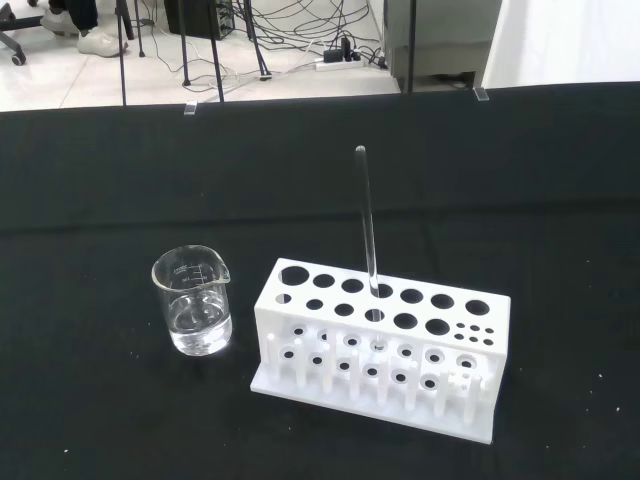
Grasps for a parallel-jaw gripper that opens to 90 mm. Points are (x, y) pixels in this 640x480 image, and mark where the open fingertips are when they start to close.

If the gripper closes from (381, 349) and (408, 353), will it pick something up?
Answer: No

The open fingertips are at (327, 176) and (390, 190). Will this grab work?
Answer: Yes

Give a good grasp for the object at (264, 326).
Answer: [[353, 192], [385, 177]]

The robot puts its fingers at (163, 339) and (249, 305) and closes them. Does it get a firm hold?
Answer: No

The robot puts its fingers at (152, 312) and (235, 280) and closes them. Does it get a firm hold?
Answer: Yes

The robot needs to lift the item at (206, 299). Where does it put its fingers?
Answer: [[146, 298], [237, 276]]

